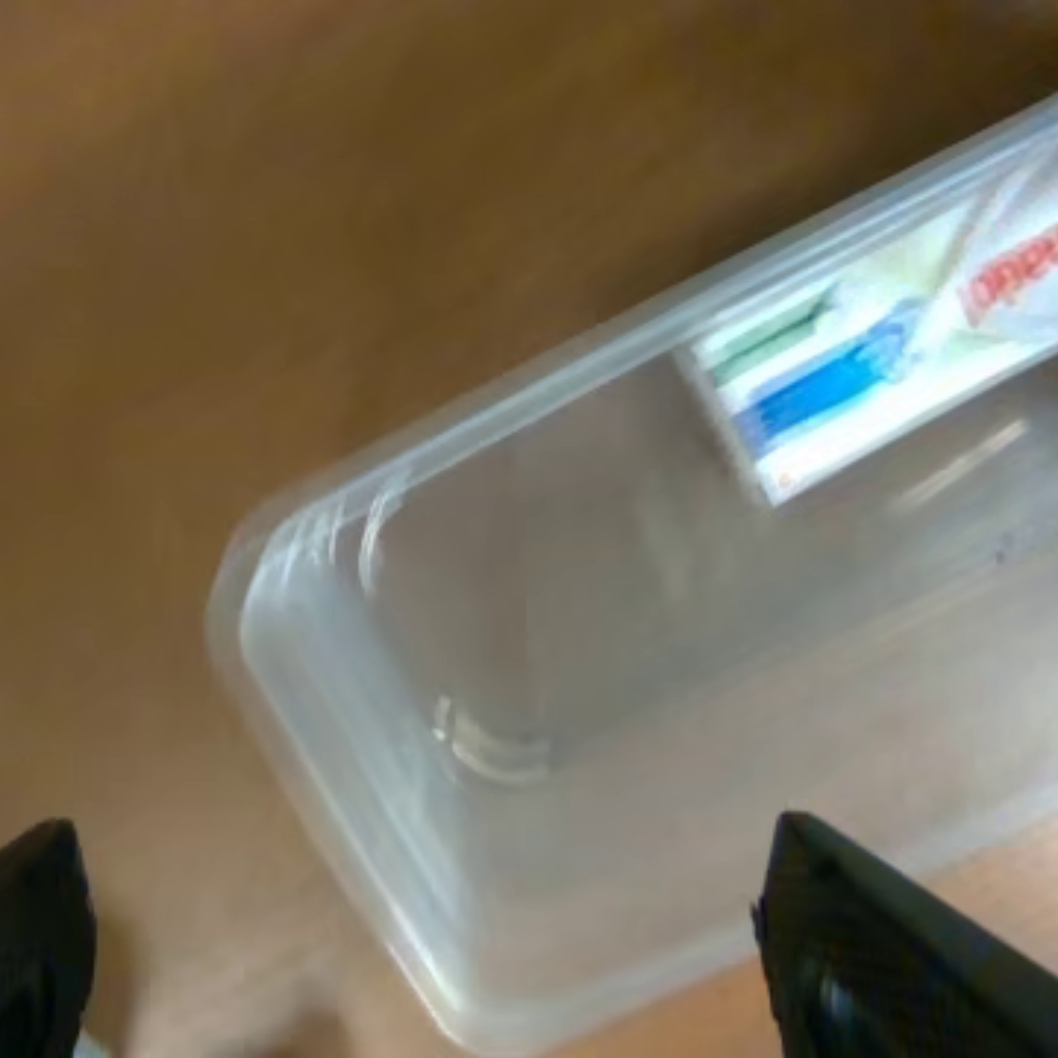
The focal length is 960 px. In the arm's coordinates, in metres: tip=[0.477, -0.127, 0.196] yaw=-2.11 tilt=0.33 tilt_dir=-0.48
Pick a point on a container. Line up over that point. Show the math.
Container: at (571, 656)
Where the gripper would land: (447, 553)
Gap right in the image ≈ 0.039 m
Gap up in the image ≈ -0.032 m
Image right, in the arm's axes = (cos(yaw), sin(yaw)) = (cos(-2.11), sin(-2.11)) = (-0.513, -0.858)
Image up, in the arm's axes = (-sin(yaw), cos(yaw)) = (0.858, -0.513)
Move = gap right × image right + gap up × image up = 0.039 × (-0.513, -0.858) + (-0.032) × (0.858, -0.513) = (-0.047, -0.017) m
New position = tip + move = (0.477, -0.127) + (-0.047, -0.017) = (0.430, -0.144) m
Distance to move = √((-0.047)² + (-0.017)²) = 0.050 m
Lined up before the move (within 0.02 m)? 0.050 ≥ 0.02, so no
